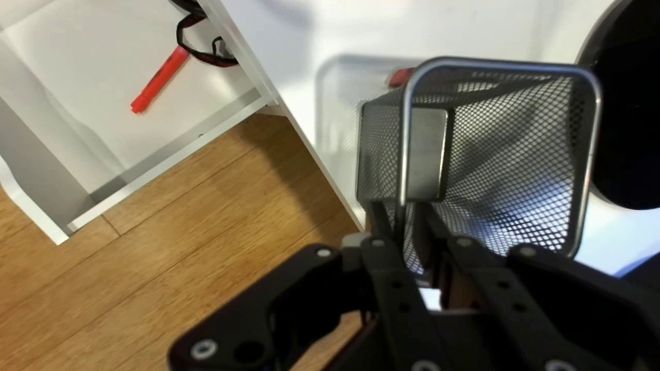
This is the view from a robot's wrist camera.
how far the spot at <298, 256> from the spot at <38, 327>
Use cm. Roughly is fine.
Close to 112 cm.

Depth estimate for the spot at <298, 256>, please. Use cm. Roughly is fine.
Approximately 12 cm.

Camera-to-spot at <38, 327> range? Use cm. Roughly is fine.
92 cm or so.

